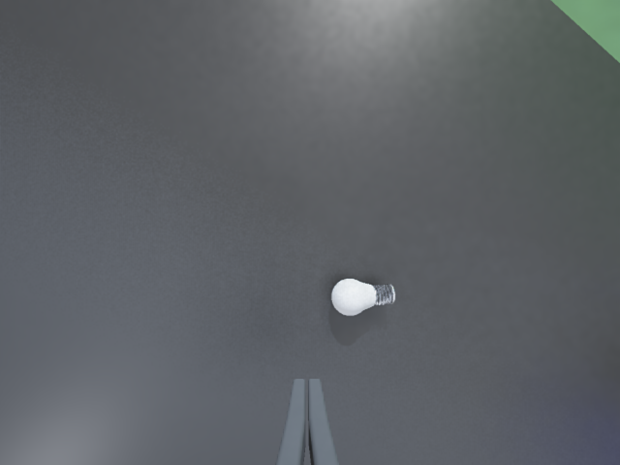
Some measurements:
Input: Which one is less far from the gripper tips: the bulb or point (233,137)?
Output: Measured against the bulb and point (233,137), the gripper tips sit closer to the bulb.
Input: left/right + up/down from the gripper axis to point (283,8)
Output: Getting the TCP in line with point (283,8) takes 1cm left and 15cm up.
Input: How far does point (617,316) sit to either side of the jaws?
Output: Relative to the jaws, the side-to-side position of point (617,316) is 22cm right.
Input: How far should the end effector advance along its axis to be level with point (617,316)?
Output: The axial distance from the jaws to point (617,316) is 9cm.
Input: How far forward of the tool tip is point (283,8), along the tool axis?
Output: In the pointing direction, the distance still to close between the jaws and point (283,8) is 13cm.
